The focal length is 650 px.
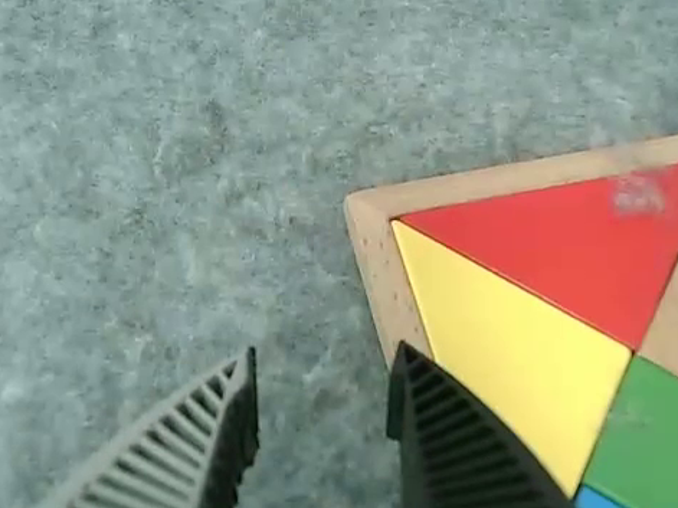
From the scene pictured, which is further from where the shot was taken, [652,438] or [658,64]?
[658,64]

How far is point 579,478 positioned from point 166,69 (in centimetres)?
16.0

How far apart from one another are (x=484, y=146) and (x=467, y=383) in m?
0.075

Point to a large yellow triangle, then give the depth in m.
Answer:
(518, 344), 0.160 m

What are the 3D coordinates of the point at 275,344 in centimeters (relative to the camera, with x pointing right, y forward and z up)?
(-1.6, 16.4, -2.3)

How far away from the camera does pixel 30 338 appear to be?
0.527 feet

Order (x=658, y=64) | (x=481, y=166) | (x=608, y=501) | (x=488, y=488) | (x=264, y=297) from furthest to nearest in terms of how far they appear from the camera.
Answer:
(x=658, y=64) > (x=481, y=166) > (x=264, y=297) > (x=608, y=501) > (x=488, y=488)

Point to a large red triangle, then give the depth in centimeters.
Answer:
(562,235), 17.4 centimeters

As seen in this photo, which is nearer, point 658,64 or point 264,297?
point 264,297

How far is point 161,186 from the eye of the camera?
18.1 cm

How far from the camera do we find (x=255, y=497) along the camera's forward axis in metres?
0.149

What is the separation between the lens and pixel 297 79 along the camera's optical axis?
0.200 m

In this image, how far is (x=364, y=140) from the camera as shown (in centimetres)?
19.2

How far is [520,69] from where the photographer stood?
8.16 inches

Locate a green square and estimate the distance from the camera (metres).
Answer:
(677,452), 0.152 metres

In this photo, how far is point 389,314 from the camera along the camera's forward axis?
16.2 centimetres

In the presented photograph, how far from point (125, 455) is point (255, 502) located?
0.216ft

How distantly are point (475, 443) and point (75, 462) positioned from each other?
9.9 centimetres

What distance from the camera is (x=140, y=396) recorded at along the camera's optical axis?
0.514 ft

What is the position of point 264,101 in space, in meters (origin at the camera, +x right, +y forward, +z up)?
(-0.022, 0.196, 0.046)
